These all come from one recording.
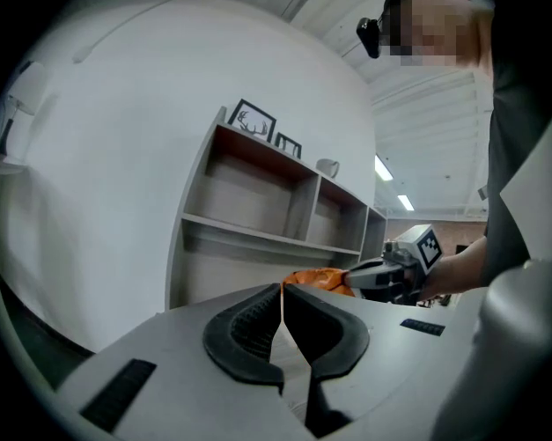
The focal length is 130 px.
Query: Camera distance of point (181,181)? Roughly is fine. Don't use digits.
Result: three hundred thirteen millimetres
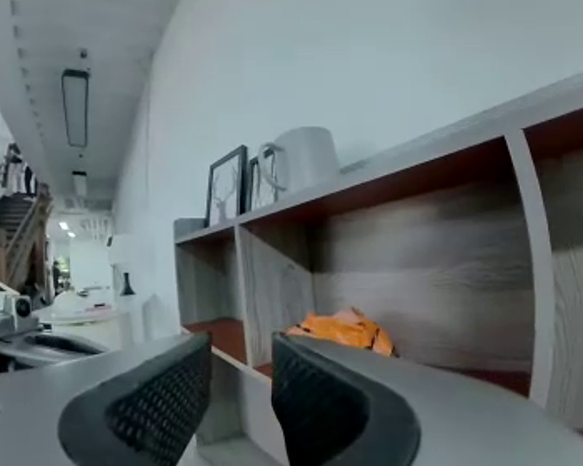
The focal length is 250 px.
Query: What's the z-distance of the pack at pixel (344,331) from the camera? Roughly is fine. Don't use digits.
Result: two hundred forty-four millimetres
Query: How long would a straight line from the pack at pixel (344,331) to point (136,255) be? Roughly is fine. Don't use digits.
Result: one thousand four hundred fifty-eight millimetres
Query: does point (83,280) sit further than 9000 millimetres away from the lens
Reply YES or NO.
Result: NO
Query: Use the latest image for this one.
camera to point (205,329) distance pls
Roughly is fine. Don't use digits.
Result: five hundred twenty-eight millimetres
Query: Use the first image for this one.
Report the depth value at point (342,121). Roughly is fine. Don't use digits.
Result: six hundred thirty-one millimetres
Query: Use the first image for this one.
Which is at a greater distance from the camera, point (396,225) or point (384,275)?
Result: point (396,225)
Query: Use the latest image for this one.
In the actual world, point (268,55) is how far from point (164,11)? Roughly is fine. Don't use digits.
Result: one thousand four hundred sixty-four millimetres
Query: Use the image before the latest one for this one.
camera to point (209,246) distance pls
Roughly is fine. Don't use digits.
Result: three hundred sixty-three millimetres
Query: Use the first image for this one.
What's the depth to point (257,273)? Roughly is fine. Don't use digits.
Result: four hundred thirty-three millimetres
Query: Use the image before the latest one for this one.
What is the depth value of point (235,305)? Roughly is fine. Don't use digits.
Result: sixty-seven millimetres
